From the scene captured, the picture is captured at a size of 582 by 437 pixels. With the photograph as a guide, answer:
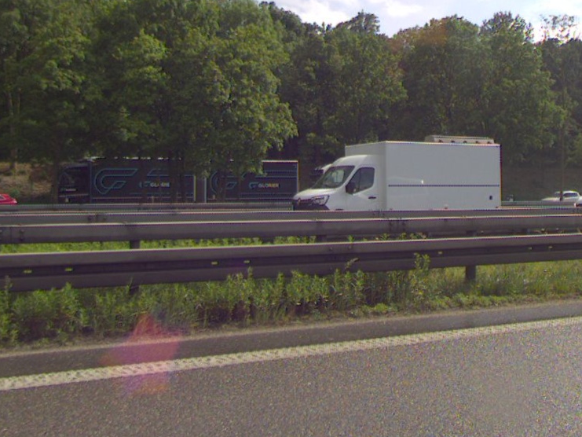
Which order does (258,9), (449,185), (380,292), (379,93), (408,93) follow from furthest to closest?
(258,9), (408,93), (379,93), (449,185), (380,292)

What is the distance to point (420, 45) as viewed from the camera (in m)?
48.7

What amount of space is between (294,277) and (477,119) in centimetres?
4431

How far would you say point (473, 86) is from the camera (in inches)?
1925

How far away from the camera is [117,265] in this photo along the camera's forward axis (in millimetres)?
6906

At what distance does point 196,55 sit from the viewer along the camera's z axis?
119ft

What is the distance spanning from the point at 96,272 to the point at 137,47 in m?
30.9

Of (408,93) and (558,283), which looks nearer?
(558,283)

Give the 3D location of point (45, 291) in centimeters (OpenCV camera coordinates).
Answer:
(-204, 57, 655)

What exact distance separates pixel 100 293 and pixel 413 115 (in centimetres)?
4671

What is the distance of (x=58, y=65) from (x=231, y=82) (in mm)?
8025

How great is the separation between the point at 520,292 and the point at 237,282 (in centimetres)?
337

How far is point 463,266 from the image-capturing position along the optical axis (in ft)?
30.0

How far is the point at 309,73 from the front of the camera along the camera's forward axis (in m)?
67.7

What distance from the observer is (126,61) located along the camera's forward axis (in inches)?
1472

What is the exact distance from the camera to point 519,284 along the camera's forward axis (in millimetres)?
8818

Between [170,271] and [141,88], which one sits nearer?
[170,271]

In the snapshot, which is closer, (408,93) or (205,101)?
(205,101)

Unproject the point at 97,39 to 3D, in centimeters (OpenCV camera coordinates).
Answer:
(-1009, -895, 4010)

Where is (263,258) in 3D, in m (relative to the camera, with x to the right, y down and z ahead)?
(-0.26, 0.37, 7.64)

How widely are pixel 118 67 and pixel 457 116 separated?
21232mm

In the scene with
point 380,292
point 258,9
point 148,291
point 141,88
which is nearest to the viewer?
point 148,291

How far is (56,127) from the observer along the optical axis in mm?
37866
